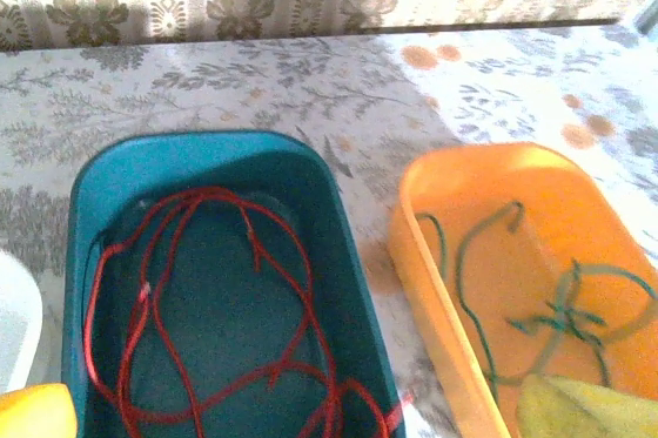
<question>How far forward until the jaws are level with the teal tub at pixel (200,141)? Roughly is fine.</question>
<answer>About 9 in</answer>
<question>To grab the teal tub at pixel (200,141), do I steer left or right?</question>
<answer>Left</answer>
